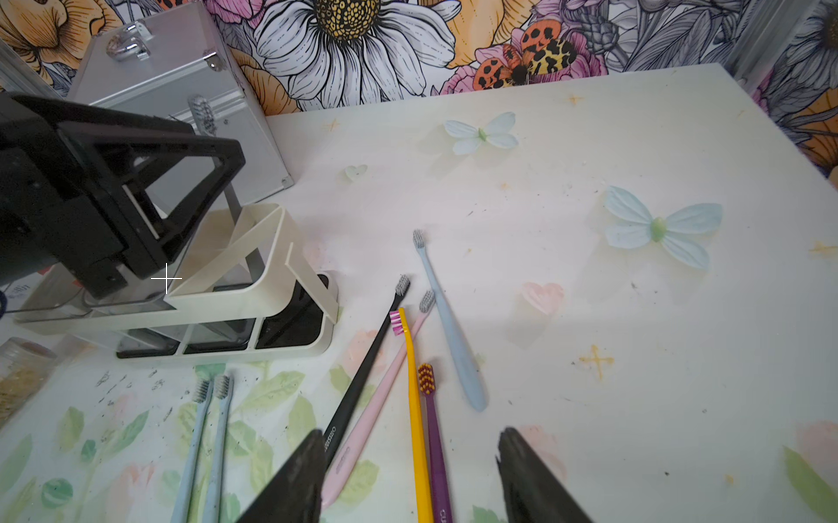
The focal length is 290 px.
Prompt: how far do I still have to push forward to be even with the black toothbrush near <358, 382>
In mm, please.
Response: 129 mm

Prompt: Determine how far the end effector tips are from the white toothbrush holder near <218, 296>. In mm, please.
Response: 168 mm

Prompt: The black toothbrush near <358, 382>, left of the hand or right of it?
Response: left

